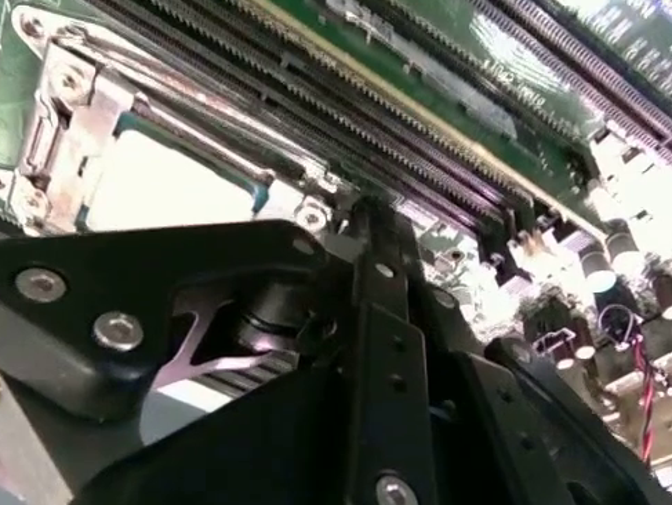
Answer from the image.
Going by depth from the camera, is the surface at (558, 133) the nearer one relative to the surface at (238, 358)? Return a boolean.
false
How far back from the lens is the cpu at (174, 188)? I need it in centimeters. Round it. Digits only.
15
Estimate the real-world distance between the cpu at (174, 188) and the surface at (536, 178). I need it in centimeters. Round it. Digits only.
9
What's the depth of the surface at (536, 178) in this frame? I need it in centimeters. Round it. Digits only.
11
Along the viewing direction, how far away is the surface at (639, 117)? I need it in centimeters. Round it. Digits only.
12
Estimate depth: the surface at (661, 120). I need it in centimeters. Round it. Digits only.
12
For the log: distance between the surface at (661, 120) and the surface at (166, 138)? I need it in centimeters. Round it. Digits only.
12
